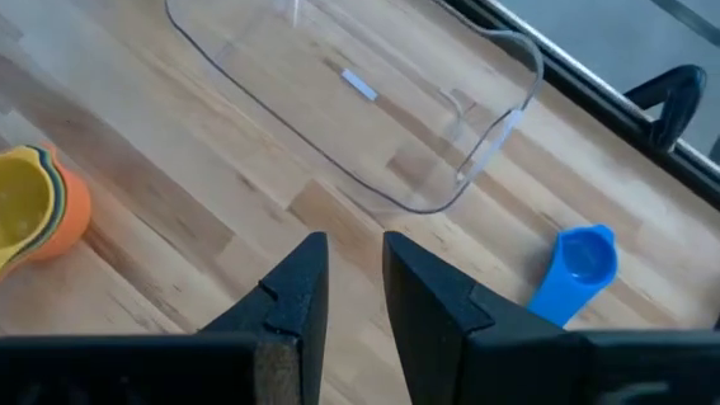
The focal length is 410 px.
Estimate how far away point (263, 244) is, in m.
0.362
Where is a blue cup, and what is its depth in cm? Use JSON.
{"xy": [574, 271], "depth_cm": 36.8}
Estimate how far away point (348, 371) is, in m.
0.344
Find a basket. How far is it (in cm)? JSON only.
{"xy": [351, 88], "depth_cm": 40.4}
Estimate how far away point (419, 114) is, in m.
0.404
